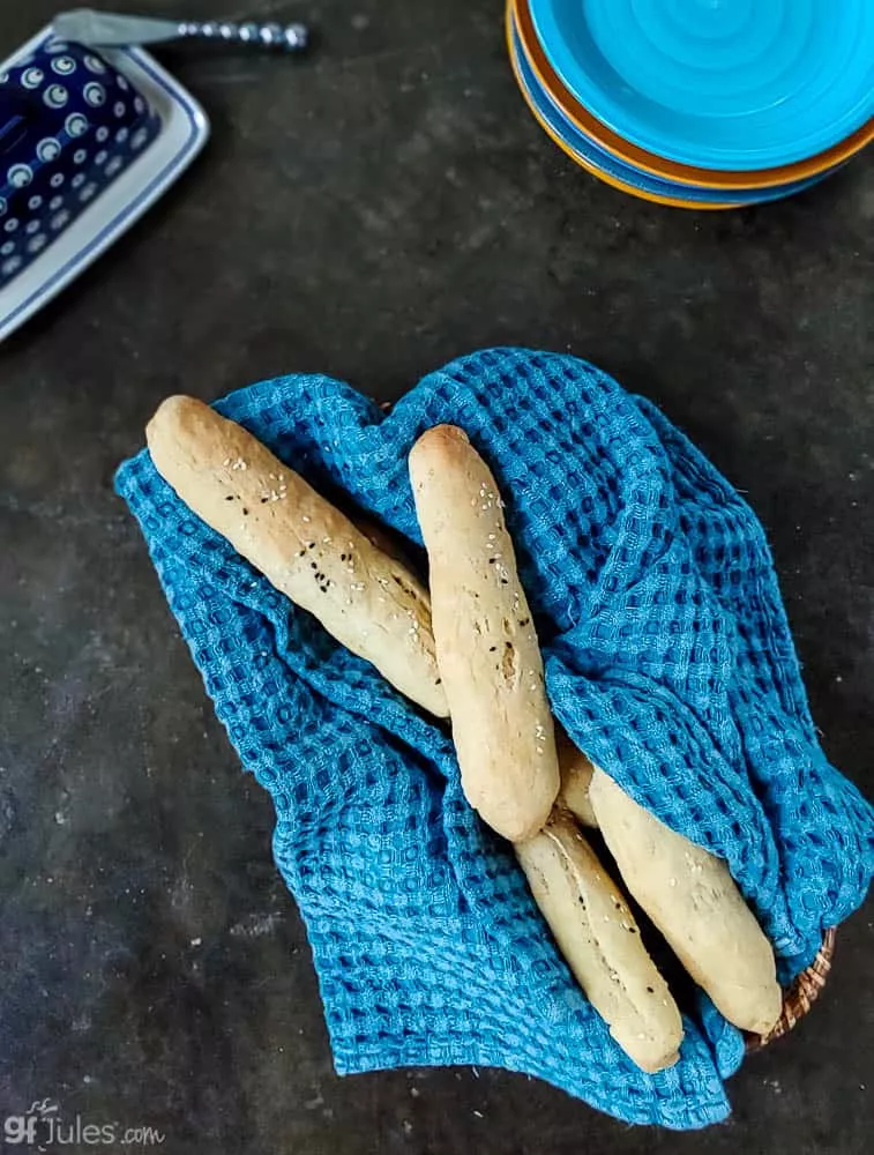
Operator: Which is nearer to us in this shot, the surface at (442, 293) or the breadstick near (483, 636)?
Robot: breadstick near (483, 636)
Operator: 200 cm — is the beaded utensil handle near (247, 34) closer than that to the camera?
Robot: Yes.
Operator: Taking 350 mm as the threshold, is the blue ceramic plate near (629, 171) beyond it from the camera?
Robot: Yes.
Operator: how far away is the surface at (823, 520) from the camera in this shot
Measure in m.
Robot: 0.888
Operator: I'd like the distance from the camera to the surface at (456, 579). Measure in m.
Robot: 0.737
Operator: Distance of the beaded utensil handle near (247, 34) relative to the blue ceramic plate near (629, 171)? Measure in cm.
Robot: 24.0
